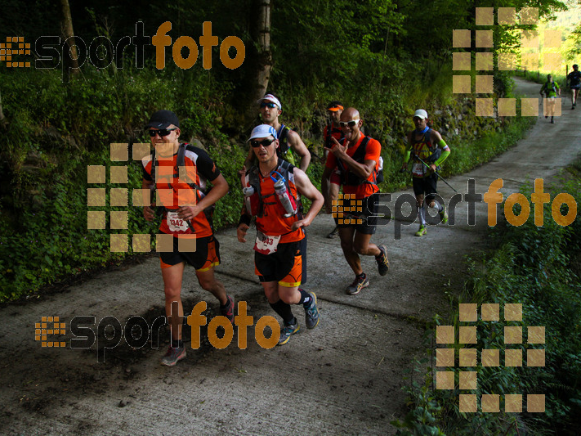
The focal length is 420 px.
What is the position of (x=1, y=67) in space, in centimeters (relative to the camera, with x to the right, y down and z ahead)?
(-487, -253, 701)

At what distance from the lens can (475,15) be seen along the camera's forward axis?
52.8ft

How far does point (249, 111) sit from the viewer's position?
8656 mm

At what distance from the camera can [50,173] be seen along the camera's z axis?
5790 mm

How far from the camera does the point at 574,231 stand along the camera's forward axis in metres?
7.03

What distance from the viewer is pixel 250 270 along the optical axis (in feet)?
18.5

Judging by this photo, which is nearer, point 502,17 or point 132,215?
point 132,215

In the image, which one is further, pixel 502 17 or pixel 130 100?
pixel 502 17

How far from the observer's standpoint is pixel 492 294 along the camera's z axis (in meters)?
4.42

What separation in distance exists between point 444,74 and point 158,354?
15187mm

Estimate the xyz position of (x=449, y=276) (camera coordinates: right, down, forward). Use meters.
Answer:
(2.09, 0.77, 5.47)

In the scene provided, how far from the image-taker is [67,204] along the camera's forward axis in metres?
5.70

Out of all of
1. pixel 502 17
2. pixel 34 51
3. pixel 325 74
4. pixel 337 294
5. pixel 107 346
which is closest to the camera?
pixel 107 346

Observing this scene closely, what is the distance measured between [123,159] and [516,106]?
2020 cm

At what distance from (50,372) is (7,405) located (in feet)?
1.35

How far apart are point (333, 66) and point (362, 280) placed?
708 cm

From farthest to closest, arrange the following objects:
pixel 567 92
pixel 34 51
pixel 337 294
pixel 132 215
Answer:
1. pixel 567 92
2. pixel 34 51
3. pixel 132 215
4. pixel 337 294

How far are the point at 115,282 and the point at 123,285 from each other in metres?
0.15

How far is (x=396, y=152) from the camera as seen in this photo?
40.1 feet

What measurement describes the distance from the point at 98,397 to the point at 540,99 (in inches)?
1084

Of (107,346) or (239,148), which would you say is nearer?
(107,346)

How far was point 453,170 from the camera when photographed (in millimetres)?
12552

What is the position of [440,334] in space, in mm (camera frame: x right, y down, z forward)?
(1370, 1058, 3802)
